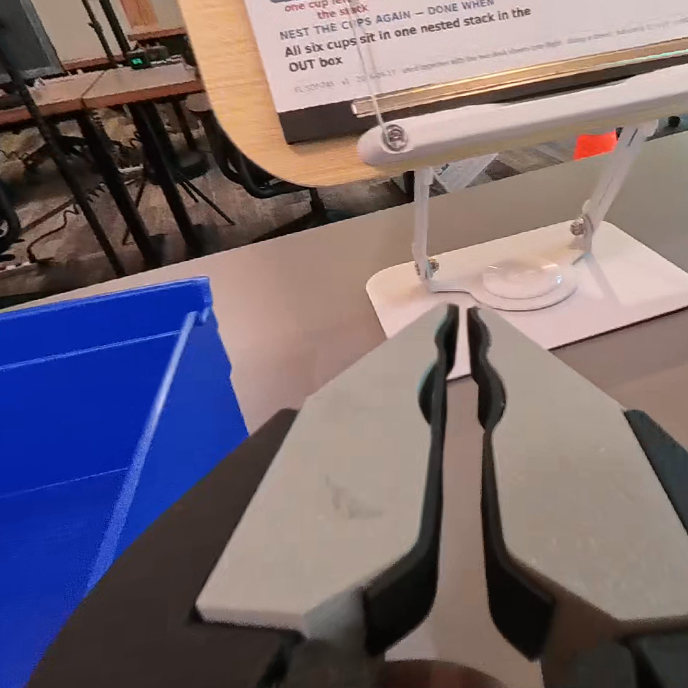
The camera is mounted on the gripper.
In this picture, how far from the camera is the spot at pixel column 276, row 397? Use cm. 37.5
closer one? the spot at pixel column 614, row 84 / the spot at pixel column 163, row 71 spot at pixel column 614, row 84
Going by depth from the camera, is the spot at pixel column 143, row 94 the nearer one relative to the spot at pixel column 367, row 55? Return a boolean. False
